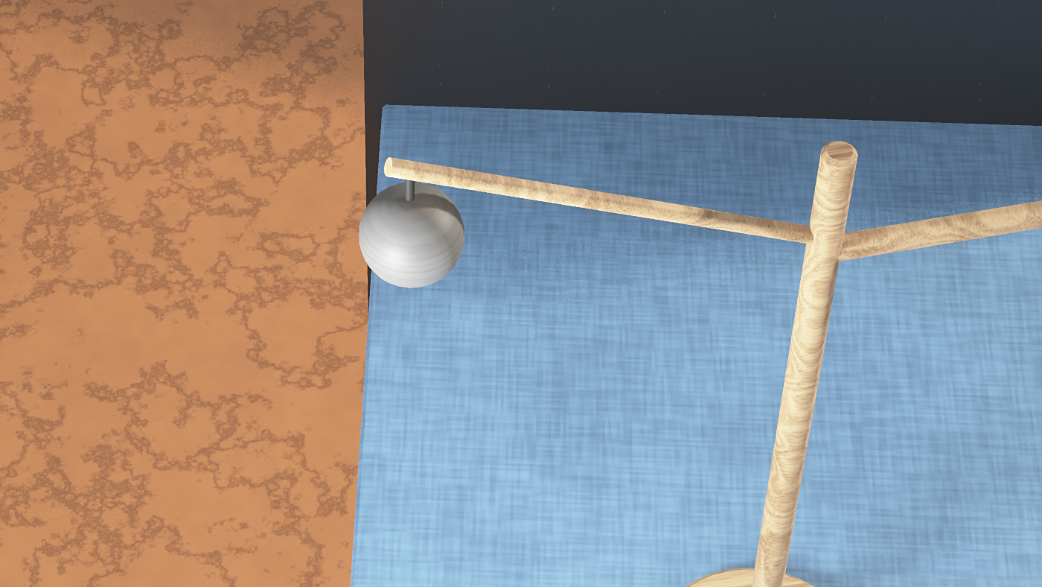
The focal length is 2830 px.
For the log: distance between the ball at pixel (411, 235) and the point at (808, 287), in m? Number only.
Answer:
0.18
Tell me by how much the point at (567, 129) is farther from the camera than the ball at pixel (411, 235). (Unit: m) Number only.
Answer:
0.54
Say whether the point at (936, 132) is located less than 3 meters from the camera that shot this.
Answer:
Yes
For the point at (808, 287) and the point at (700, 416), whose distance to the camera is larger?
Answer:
point at (700, 416)
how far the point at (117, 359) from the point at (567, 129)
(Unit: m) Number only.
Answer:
1.07
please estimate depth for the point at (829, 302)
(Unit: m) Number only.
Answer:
1.15
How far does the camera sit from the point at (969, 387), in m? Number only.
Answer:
1.47
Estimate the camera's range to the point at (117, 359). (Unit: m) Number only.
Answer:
2.57
